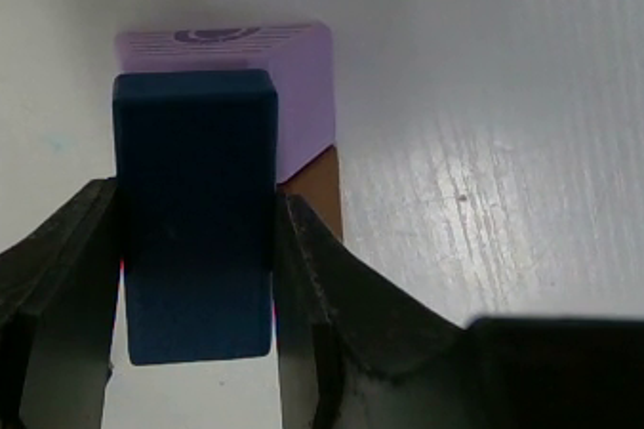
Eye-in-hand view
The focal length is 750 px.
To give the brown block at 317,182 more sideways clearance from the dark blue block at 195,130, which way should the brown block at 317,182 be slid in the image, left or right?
right
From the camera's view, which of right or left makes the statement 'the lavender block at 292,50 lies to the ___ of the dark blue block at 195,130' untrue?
left
